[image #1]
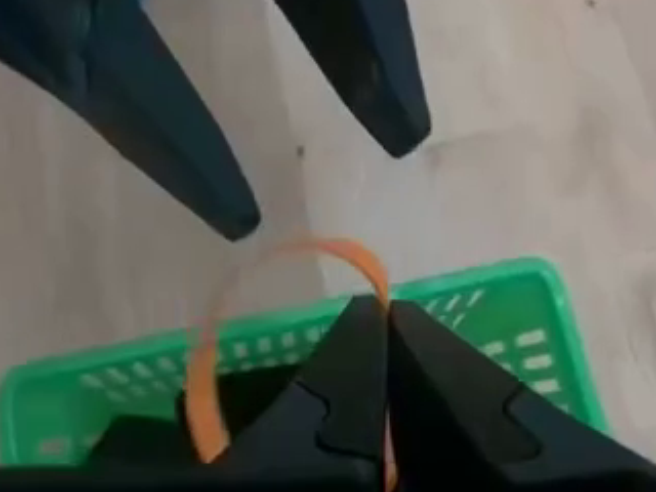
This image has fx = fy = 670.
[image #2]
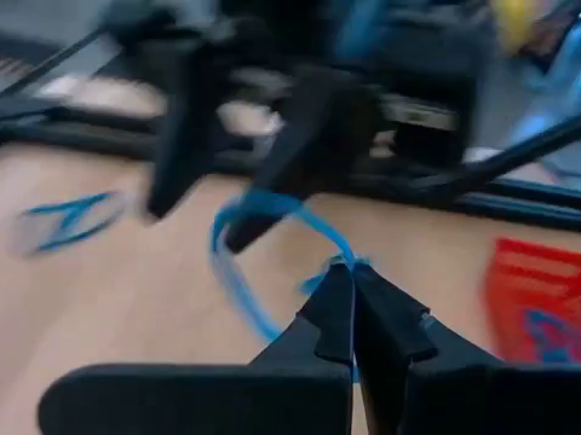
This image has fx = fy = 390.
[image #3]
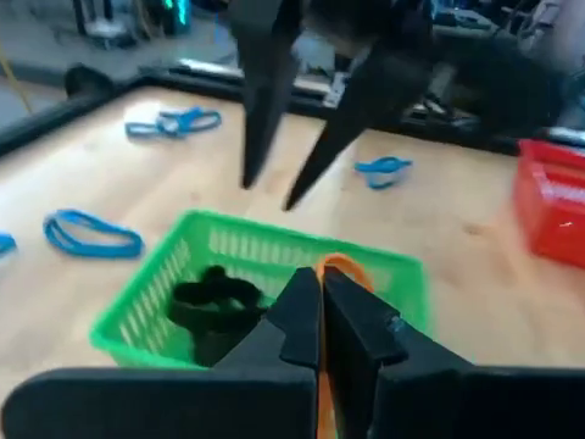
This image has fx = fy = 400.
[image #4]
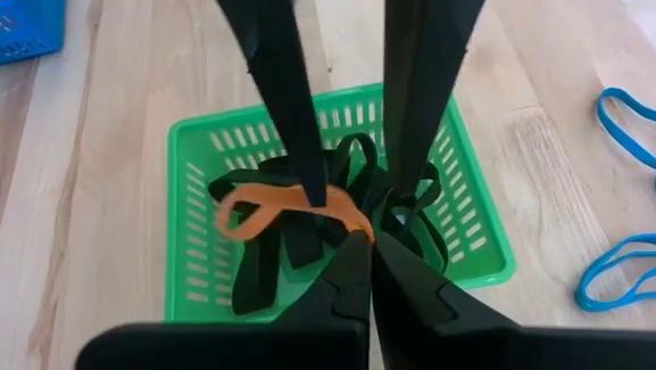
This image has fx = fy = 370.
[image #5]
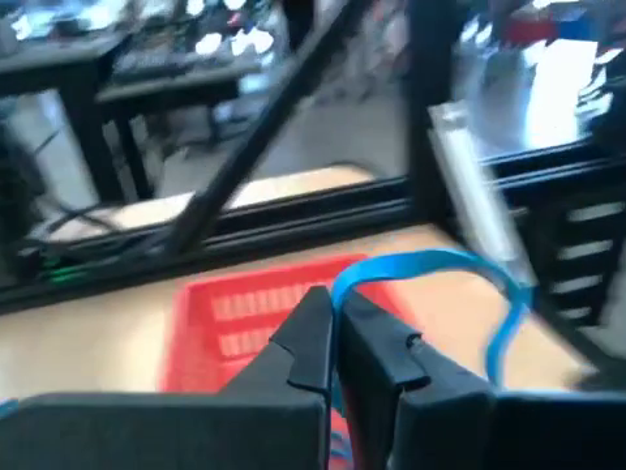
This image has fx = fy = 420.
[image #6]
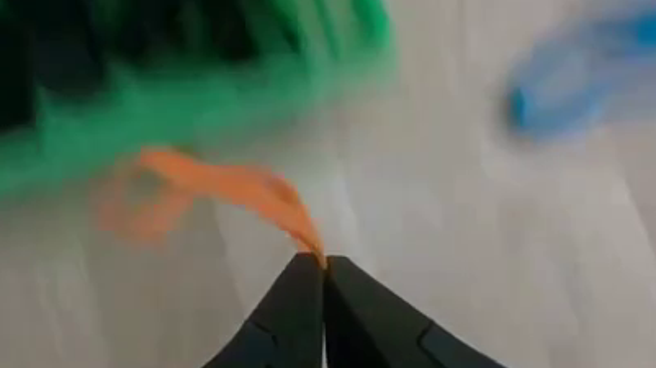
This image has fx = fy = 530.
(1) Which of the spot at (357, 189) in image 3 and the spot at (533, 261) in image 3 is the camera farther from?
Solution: the spot at (357, 189) in image 3
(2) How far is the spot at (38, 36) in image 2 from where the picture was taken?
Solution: 270.3 cm
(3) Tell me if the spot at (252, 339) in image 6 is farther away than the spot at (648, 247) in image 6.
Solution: no
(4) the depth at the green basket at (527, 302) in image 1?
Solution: 18.8 cm
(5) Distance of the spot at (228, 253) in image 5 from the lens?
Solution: 35.5 cm
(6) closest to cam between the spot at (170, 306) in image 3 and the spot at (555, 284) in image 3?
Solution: the spot at (170, 306) in image 3
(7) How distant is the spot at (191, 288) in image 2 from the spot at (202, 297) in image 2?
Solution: 1.4 cm
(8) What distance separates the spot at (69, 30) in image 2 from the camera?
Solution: 284.8 cm
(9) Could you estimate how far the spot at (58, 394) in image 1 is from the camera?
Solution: 18.1 cm
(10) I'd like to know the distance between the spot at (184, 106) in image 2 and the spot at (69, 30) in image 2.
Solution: 332.2 cm
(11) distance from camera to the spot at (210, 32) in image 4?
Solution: 30.4 cm
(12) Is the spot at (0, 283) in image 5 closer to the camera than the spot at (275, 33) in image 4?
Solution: no
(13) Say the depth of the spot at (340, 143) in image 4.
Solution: 20.6 cm
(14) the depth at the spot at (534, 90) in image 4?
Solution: 25.3 cm
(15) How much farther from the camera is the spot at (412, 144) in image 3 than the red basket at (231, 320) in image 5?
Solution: 28.9 cm
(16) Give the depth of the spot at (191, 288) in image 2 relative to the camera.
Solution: 33.2 cm
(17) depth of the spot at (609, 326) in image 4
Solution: 19.0 cm
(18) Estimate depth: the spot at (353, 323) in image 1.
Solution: 9.5 cm
